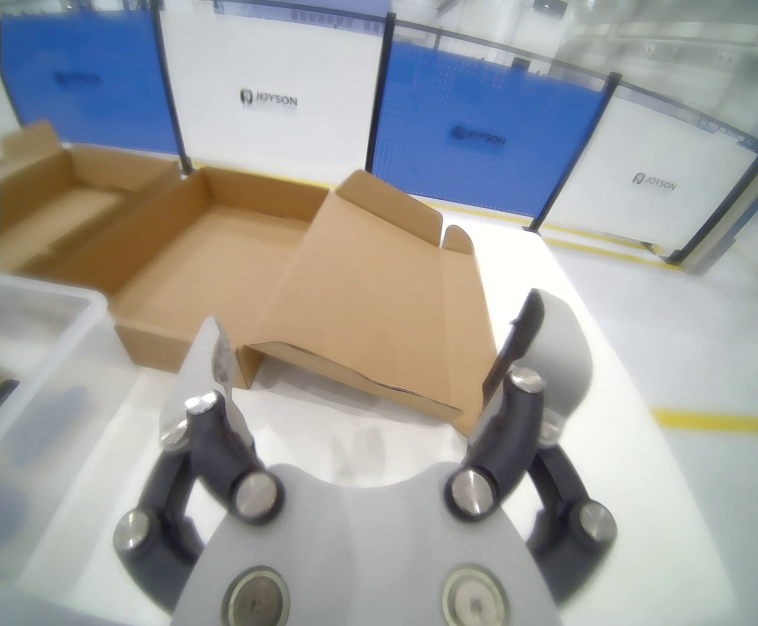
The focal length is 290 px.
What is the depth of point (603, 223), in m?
2.563
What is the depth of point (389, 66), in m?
1.809
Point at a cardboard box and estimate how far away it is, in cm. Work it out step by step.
Pixel: (343, 283)
Endpoints: (98, 236), (488, 317)
Apparent span = sqrt((488 - 98)^2 + (317 - 236)^2) = 398 px
Actual span: about 48.7 cm
Depth = focal length * actual span / apparent span = 290 * 48.7 / 398 = 35.5 cm
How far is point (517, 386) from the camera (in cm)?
7.6
